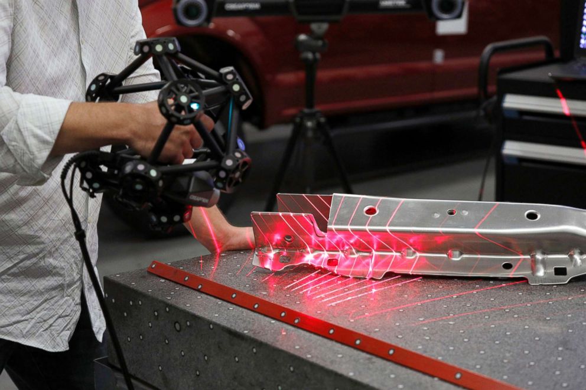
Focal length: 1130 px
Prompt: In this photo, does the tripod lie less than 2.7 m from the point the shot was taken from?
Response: no

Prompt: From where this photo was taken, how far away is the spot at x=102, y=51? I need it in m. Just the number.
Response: 2.46

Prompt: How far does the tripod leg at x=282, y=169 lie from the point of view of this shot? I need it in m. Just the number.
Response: 4.35

